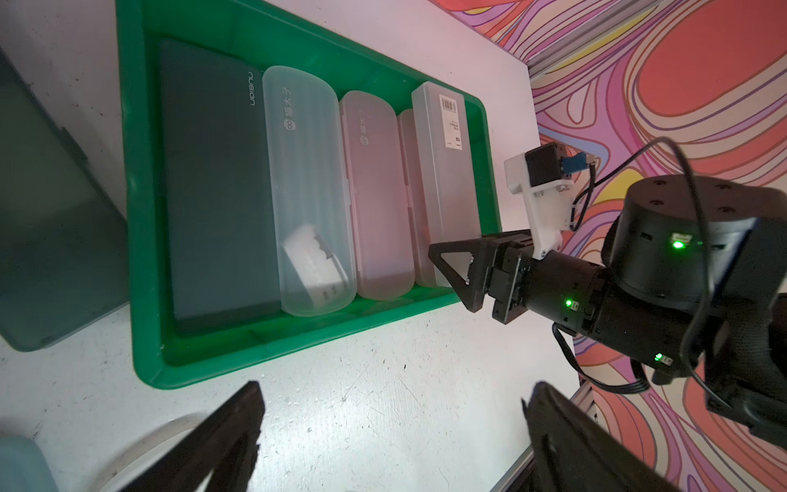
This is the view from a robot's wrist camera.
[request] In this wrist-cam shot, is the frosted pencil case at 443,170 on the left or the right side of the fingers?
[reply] right
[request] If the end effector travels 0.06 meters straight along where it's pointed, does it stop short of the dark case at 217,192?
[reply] yes
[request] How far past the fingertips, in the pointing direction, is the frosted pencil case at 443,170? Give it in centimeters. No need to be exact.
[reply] 26 centimeters
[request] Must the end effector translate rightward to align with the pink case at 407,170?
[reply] yes
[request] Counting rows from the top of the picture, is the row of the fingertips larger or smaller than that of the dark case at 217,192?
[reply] larger
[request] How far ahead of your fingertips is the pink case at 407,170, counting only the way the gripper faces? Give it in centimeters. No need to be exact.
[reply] 28 centimeters
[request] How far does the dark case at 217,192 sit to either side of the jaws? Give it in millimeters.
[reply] left by 131 millimeters
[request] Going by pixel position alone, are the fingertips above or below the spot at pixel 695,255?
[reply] below
